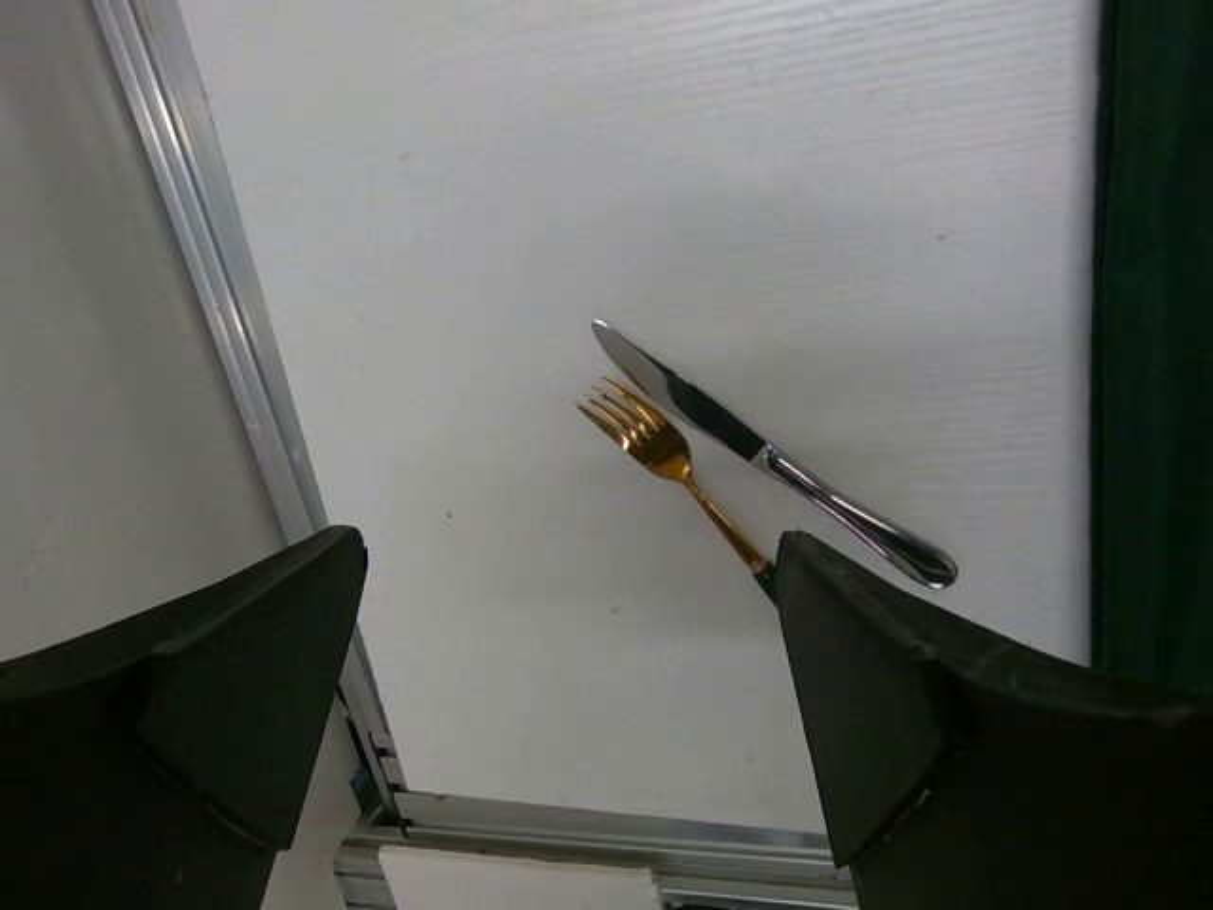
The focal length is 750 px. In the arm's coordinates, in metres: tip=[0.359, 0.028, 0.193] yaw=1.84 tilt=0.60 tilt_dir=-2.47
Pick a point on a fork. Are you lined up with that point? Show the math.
Fork: pixel (637, 427)
Going straight down, the gripper lands at: (694, 362)
Error right in the image: about -0.024 m
Error up in the image: about -0.031 m
Image right, in the arm's axes = (cos(yaw), sin(yaw)) = (cos(1.84), sin(1.84)) = (-0.266, 0.964)
Image up, in the arm's axes = (-sin(yaw), cos(yaw)) = (-0.964, -0.266)
Move = error right * image right + error up * image up = -0.024 * (-0.266, 0.964) + (-0.031) * (-0.964, -0.266) = (0.036, -0.015) m
New position = tip + move = (0.359, 0.028) + (0.036, -0.015) = (0.395, 0.013) m
Length of the move = sqrt(0.036^2 + (-0.015)^2) = 0.039 m
Lined up (within 0.02 m)? 0.039 >= 0.02, so no
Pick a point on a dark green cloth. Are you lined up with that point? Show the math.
Dark green cloth: pixel (1151, 370)
Going straight down, the gripper lands at: (694, 362)
Error right in the image: about 0.161 m
Error up in the image: about 0.009 m
Image right, in the arm's axes = (cos(yaw), sin(yaw)) = (cos(1.84), sin(1.84)) = (-0.266, 0.964)
Image up, in the arm's axes = (-sin(yaw), cos(yaw)) = (-0.964, -0.266)
Move = error right * image right + error up * image up = 0.161 * (-0.266, 0.964) + 0.009 * (-0.964, -0.266) = (-0.052, 0.153) m
New position = tip + move = (0.359, 0.028) + (-0.052, 0.153) = (0.307, 0.181) m
Length of the move = sqrt((-0.052)^2 + 0.153^2) = 0.162 m
Lined up (within 0.02 m)? 0.162 >= 0.02, so no
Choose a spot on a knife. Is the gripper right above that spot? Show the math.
Knife: pixel (671, 389)
Going straight down, the gripper lands at: (694, 362)
Error right in the image: about -0.009 m
Error up in the image: about -0.012 m
Image right, in the arm's axes = (cos(yaw), sin(yaw)) = (cos(1.84), sin(1.84)) = (-0.266, 0.964)
Image up, in the arm's axes = (-sin(yaw), cos(yaw)) = (-0.964, -0.266)
Move = error right * image right + error up * image up = -0.009 * (-0.266, 0.964) + (-0.012) * (-0.964, -0.266) = (0.014, -0.005) m
New position = tip + move = (0.359, 0.028) + (0.014, -0.005) = (0.373, 0.023) m
Length of the move = sqrt(0.014^2 + (-0.005)^2) = 0.015 m
Lined up (within 0.02 m)? 0.015 < 0.02, so yes
